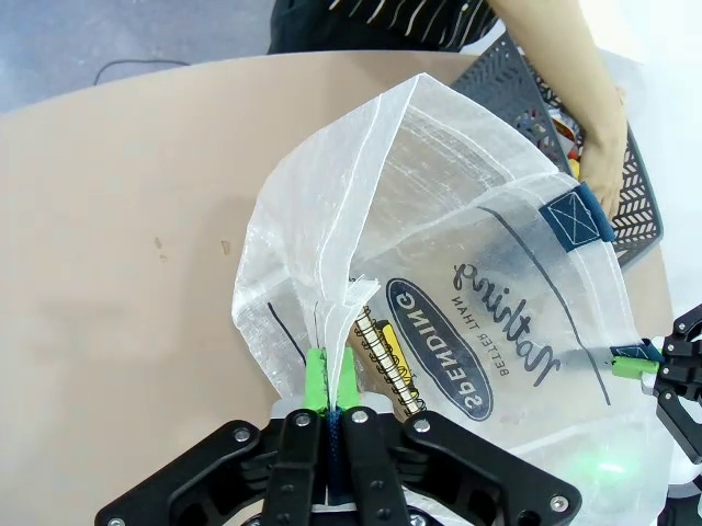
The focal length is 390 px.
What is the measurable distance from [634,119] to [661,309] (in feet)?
2.760

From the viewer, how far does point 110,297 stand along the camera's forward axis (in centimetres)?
28.8

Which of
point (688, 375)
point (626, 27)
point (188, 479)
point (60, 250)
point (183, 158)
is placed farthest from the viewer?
point (626, 27)

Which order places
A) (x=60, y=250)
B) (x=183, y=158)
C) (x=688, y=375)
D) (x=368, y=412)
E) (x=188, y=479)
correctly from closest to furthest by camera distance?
(x=188, y=479) < (x=368, y=412) < (x=688, y=375) < (x=60, y=250) < (x=183, y=158)

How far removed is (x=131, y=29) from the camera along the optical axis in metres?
1.143

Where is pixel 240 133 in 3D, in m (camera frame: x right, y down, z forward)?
(-0.114, -0.145, 0.353)

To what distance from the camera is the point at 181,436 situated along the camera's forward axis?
297 millimetres

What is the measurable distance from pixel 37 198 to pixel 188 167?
0.484ft

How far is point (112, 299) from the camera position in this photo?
0.947 feet

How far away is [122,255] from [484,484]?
322 millimetres

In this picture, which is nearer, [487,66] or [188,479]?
[188,479]

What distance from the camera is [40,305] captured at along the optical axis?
259 millimetres

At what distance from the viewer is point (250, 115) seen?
359 millimetres

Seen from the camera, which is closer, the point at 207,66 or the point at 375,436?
the point at 375,436

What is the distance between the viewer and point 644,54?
956 mm

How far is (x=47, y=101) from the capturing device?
0.270 meters

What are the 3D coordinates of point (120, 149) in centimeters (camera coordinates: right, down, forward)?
(-21.8, -12.2, 30.2)

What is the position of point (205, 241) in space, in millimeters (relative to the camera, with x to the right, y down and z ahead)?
(-134, -36, 328)

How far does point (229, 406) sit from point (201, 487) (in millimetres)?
250

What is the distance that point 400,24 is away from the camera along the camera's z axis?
44.8 cm

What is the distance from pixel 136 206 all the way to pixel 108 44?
1391 millimetres

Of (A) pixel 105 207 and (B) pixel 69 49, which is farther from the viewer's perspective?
(B) pixel 69 49

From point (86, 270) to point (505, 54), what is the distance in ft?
1.400
